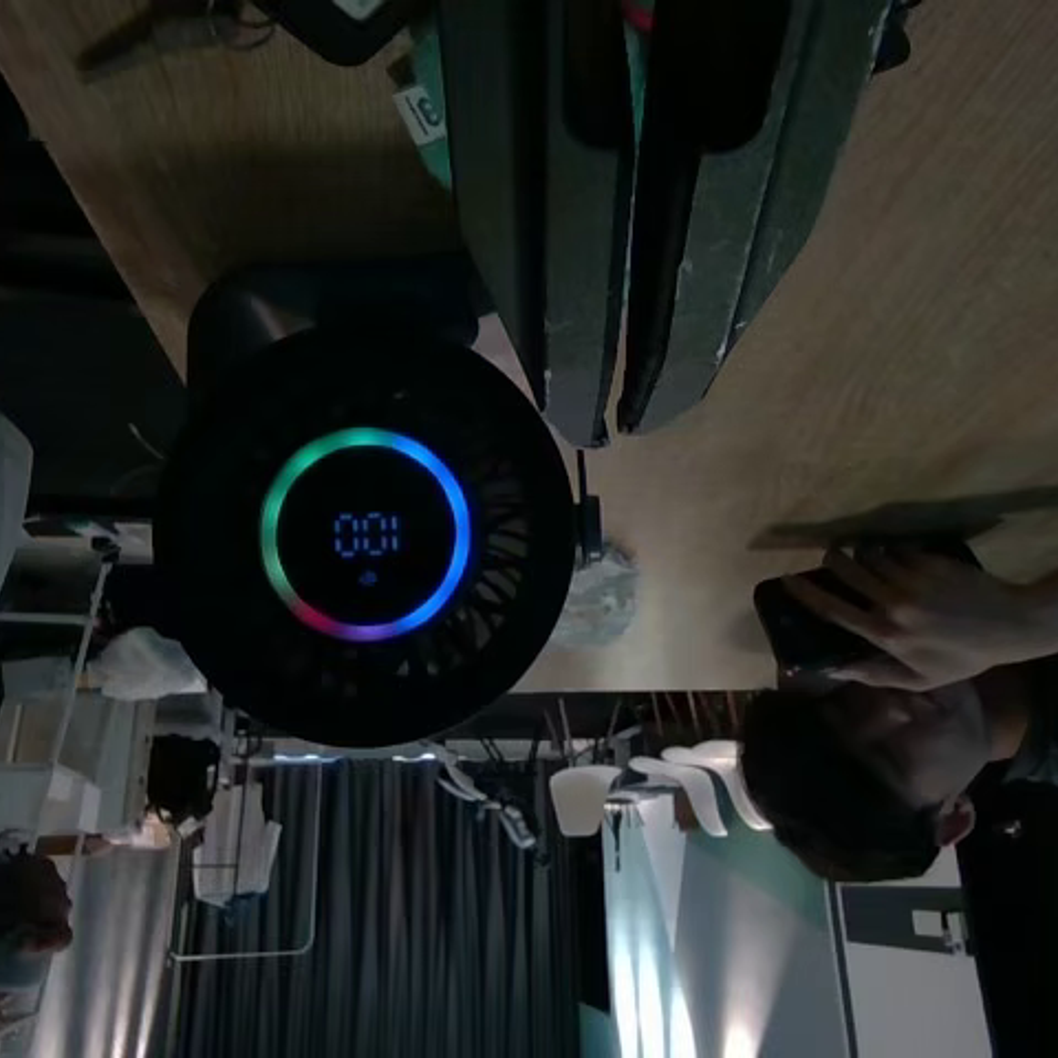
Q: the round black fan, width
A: 123 mm.
